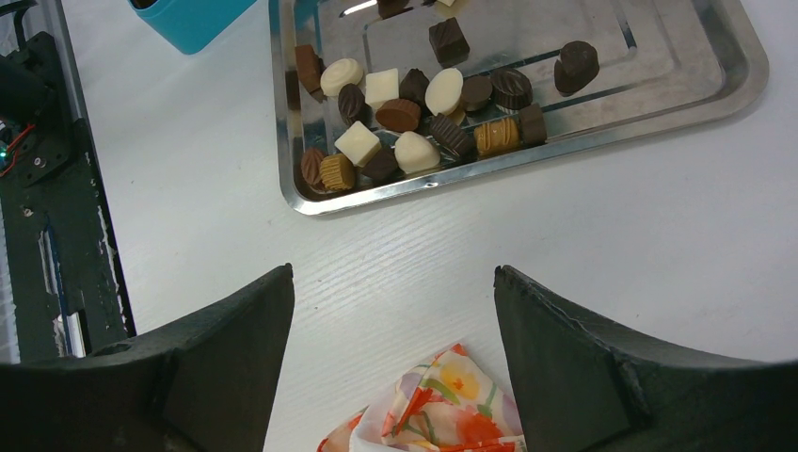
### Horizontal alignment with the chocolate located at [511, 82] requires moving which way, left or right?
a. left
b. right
b

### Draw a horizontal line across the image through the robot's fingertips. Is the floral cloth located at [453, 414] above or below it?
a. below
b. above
a

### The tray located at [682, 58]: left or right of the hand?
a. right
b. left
a

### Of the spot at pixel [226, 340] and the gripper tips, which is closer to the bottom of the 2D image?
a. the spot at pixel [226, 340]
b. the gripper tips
a

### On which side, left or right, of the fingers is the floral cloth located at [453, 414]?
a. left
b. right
b

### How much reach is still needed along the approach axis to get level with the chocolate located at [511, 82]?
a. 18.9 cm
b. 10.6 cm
a

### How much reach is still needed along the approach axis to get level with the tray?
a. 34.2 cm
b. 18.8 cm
b

